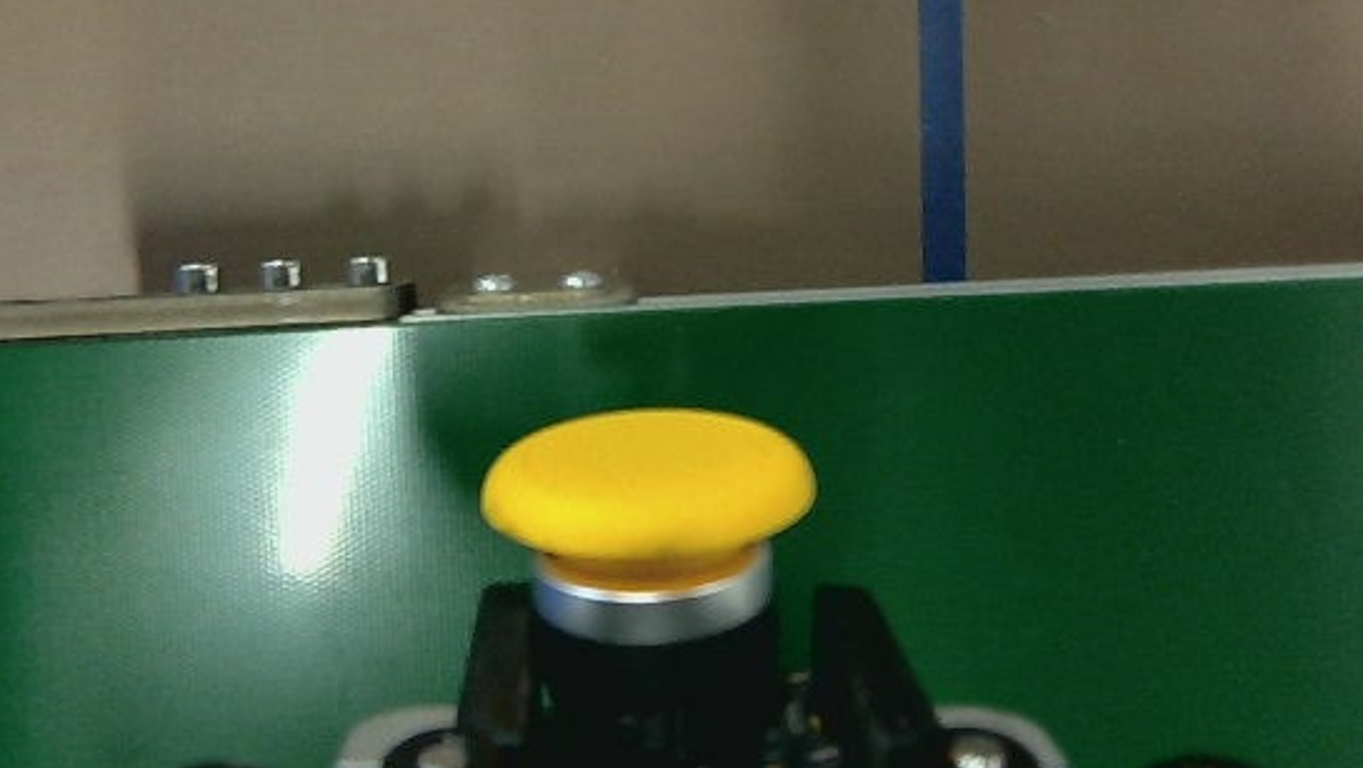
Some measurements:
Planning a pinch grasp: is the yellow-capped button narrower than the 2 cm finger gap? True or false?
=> False
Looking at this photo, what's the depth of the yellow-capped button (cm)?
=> Around 13.4 cm
